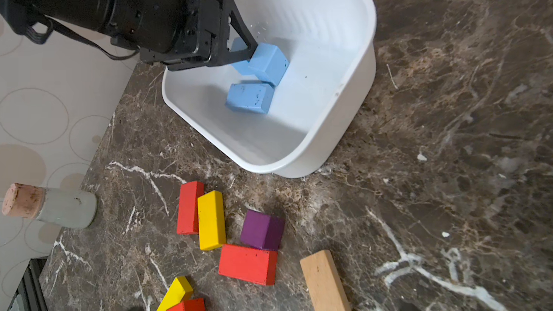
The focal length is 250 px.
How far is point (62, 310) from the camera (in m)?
0.447
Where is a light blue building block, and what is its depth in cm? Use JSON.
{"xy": [250, 95], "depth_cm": 30.1}
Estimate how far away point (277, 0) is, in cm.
27.6
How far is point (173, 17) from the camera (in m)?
0.217
